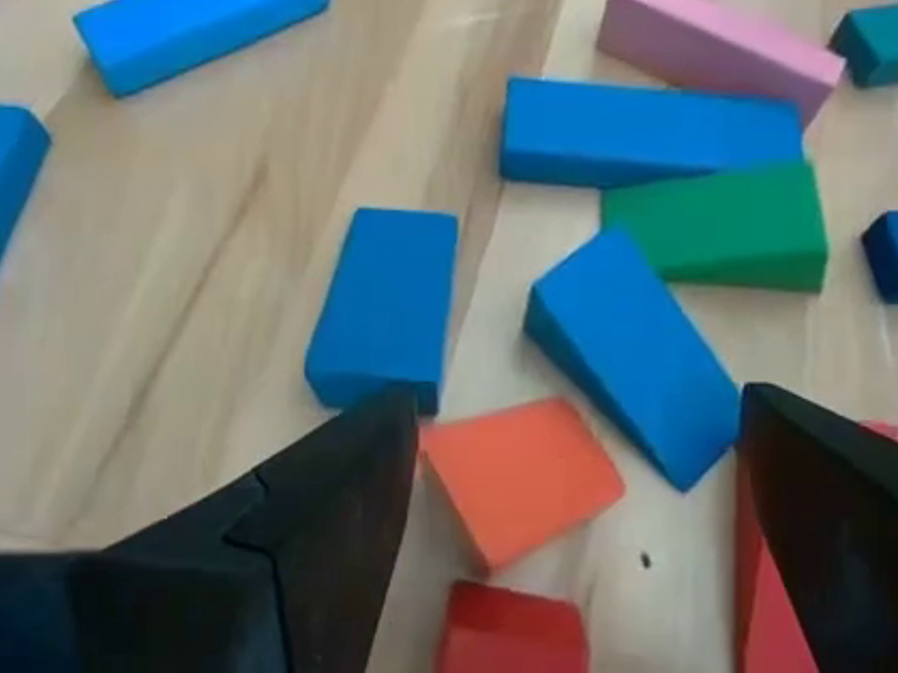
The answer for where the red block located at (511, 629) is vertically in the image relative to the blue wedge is down.
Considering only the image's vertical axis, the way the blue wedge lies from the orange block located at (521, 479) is up.
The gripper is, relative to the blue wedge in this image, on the left.
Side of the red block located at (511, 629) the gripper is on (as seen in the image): right
